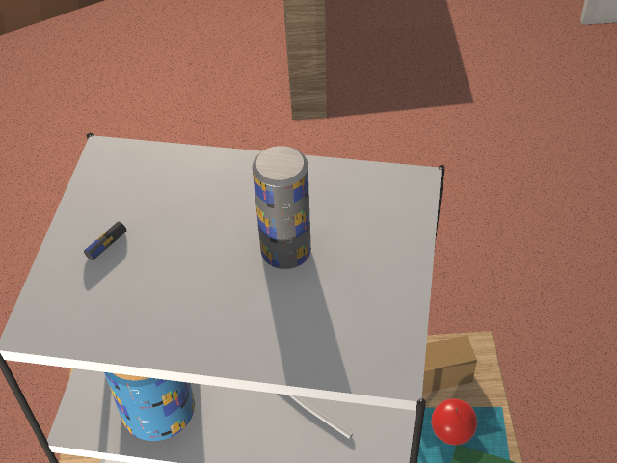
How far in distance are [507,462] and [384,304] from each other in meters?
0.639

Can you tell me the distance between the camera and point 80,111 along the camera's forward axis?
321.8 cm

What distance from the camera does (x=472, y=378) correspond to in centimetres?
155.3

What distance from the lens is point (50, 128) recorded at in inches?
124.58

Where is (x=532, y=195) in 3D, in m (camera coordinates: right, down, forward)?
(0.712, -0.115, 2.909)

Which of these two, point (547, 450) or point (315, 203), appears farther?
point (547, 450)

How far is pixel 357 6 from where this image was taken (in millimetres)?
3569

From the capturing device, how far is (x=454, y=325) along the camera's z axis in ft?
8.520

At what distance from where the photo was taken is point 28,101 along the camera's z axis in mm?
3258

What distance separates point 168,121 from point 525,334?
142.0 cm

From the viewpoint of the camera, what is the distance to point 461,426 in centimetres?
144.3

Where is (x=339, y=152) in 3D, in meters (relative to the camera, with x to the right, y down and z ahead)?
(0.104, -0.262, 3.053)

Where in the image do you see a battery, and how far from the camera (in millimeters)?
[105, 240], 967 millimeters

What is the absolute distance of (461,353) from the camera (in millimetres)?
1517

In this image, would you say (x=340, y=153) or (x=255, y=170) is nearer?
(x=255, y=170)

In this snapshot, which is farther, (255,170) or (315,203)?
(315,203)

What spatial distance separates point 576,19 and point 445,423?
8.037ft

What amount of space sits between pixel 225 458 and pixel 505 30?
2.751m
